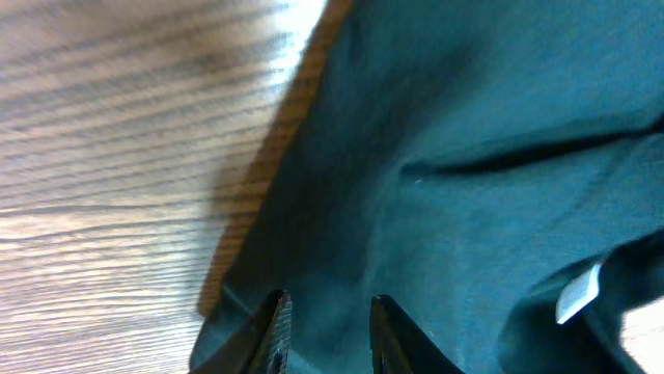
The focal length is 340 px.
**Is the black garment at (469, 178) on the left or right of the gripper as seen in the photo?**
Right

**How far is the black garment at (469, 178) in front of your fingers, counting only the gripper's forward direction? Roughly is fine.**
About 7 centimeters

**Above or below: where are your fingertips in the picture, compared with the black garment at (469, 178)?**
Below

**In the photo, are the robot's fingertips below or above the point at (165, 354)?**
Above

